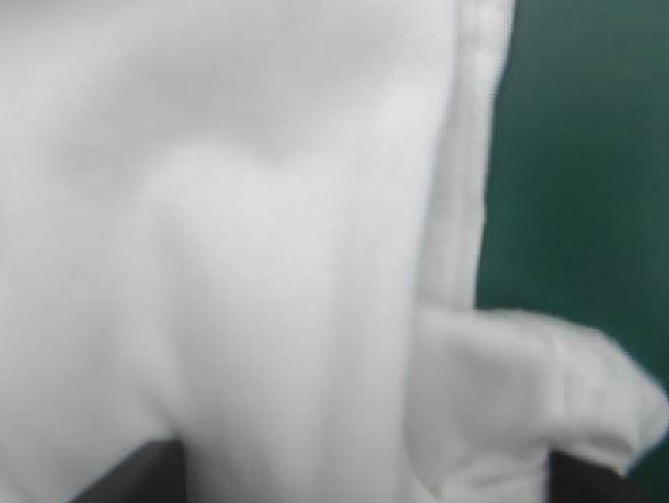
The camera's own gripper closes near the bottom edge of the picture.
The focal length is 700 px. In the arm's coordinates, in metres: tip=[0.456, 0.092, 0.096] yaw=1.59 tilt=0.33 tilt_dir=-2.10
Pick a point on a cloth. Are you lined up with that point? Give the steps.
Cloth: pixel (196, 218)
Where the gripper would land: (364, 489)
Gap right in the image: about -0.029 m
Gap up in the image: about 0.047 m
Image right, in the arm's axes = (cos(yaw), sin(yaw)) = (cos(1.59), sin(1.59)) = (-0.019, 1.000)
Image up, in the arm's axes = (-sin(yaw), cos(yaw)) = (-1.000, -0.019)
Move = gap right * image right + gap up * image up = -0.029 * (-0.019, 1.000) + 0.047 * (-1.000, -0.019) = (-0.046, -0.030) m
Target = tip + move = (0.456, 0.092) + (-0.046, -0.030) = (0.410, 0.062) m
Length of the move = sqrt((-0.046)^2 + (-0.030)^2) = 0.055 m
Lined up (within 0.02 m)? 0.055 >= 0.02, so no
